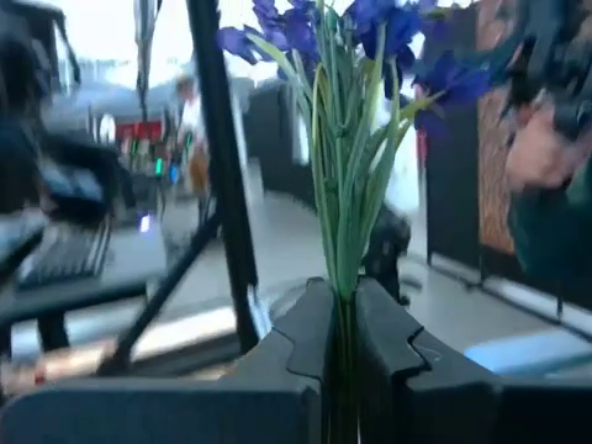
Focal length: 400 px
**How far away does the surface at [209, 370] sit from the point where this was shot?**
Its depth is about 57.3 centimetres.

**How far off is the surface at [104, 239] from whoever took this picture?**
Approximately 102.8 centimetres.

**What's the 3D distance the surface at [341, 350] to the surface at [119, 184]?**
approx 22.4 centimetres

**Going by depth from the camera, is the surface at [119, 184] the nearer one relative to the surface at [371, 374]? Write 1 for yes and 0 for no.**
0

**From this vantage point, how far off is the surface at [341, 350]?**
9.2 centimetres or so.

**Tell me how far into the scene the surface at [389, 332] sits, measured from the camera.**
About 7.3 centimetres.

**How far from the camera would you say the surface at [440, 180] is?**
It's about 316.0 centimetres away.

